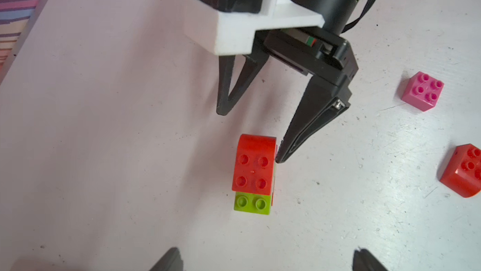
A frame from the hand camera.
From this camera angle, which side of the lime green studded brick at (248, 202) should you search to find the pink brick at (424, 88): left or right? Return JSON. Answer: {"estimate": "right"}
In which direction, rightward or leftward from the camera, would a sideways sweep of the lime green studded brick at (248, 202) bring it into contact with the pink brick at (424, 88)? Return JSON. Answer: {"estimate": "rightward"}
Were the red four-stud plastic brick at (467, 172) moved across to the gripper's other side, would it appear left of the gripper in the image? Return JSON. Answer: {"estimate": "yes"}
Turning the photo 90 degrees so its left edge becomes the bottom, would the red four-stud plastic brick at (467, 172) be below or above the gripper? Return JSON. Answer: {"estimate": "above"}
